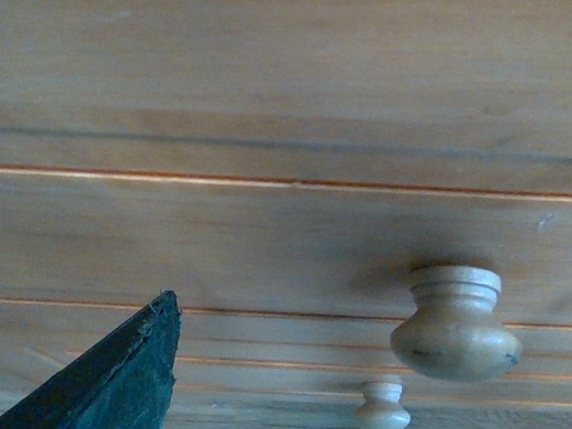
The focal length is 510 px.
In the photo, the round knob is found to the right of the gripper.
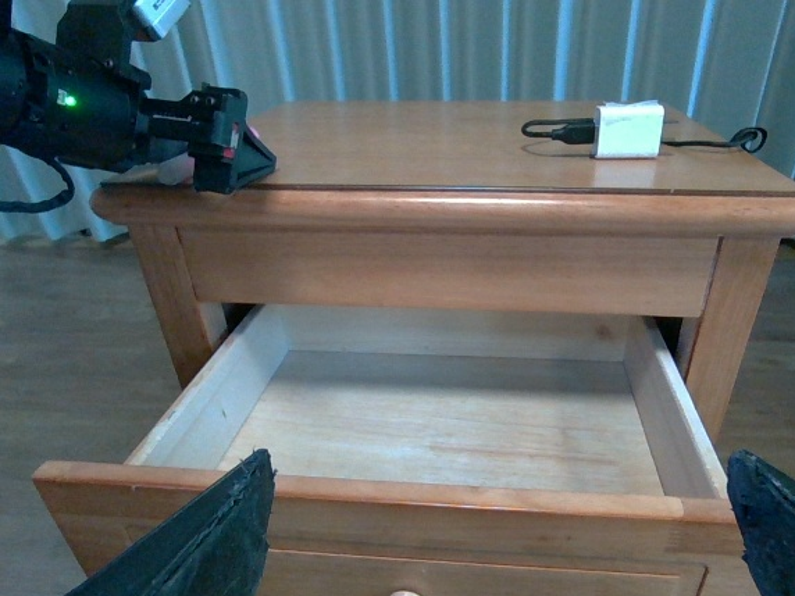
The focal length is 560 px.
In the photo, the white charger block at column 628, row 131 is found to the right of the gripper.
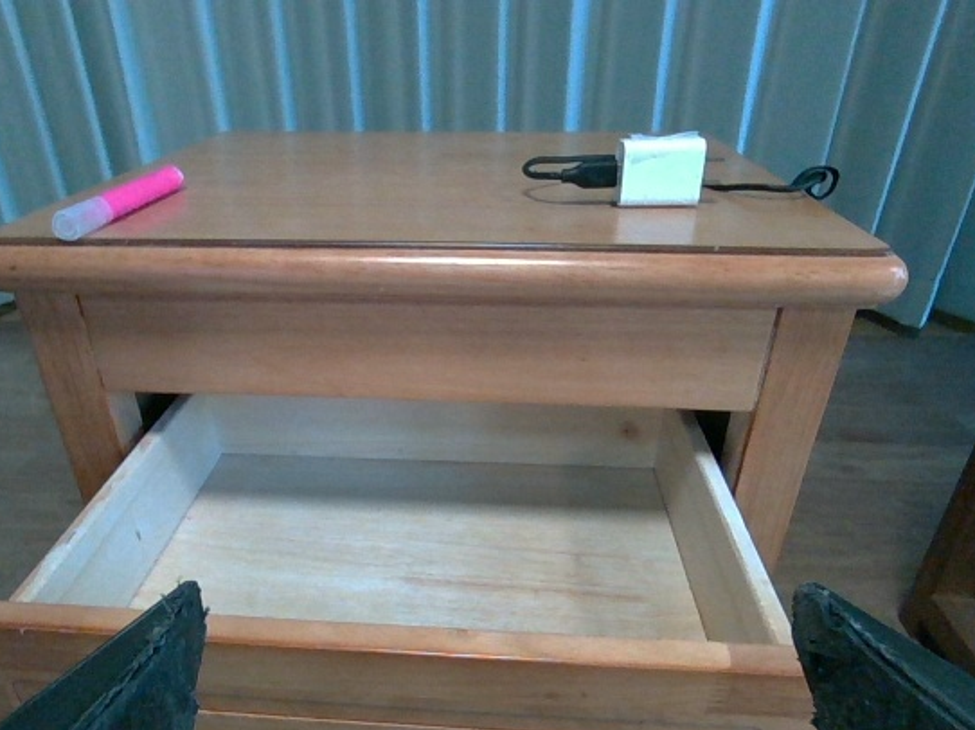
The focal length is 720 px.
In the photo, the drawer at column 393, row 549 is found to the left of the gripper.
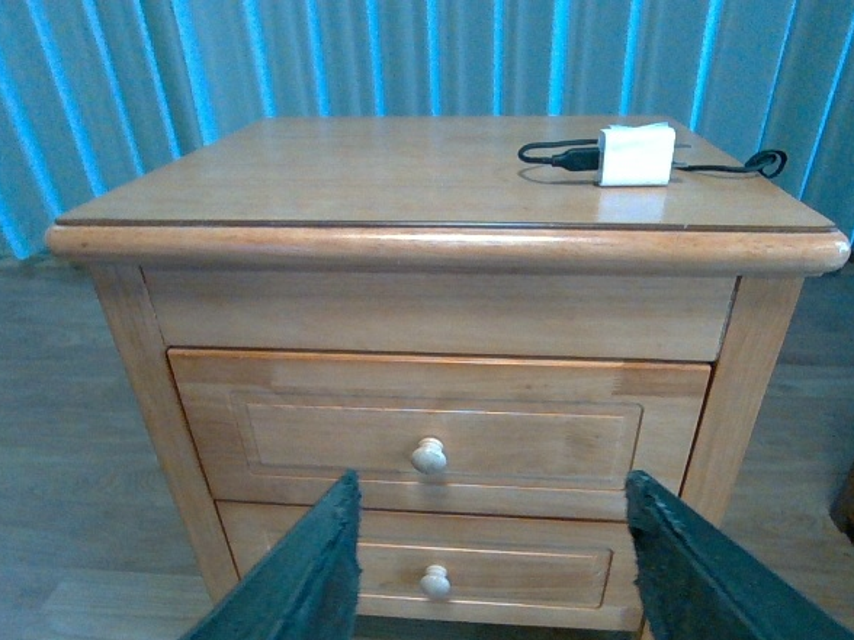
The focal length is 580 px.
In the photo, the small pale knob is found to the left of the gripper.
